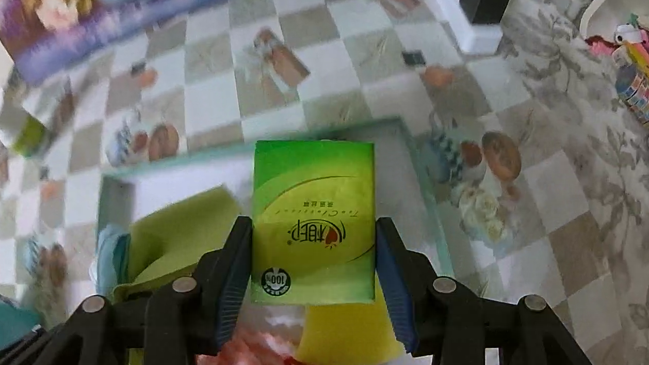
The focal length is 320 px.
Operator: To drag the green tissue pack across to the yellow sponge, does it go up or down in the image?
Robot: down
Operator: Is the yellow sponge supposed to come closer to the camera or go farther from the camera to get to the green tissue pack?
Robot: closer
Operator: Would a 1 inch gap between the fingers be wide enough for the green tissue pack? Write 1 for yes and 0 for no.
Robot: 0
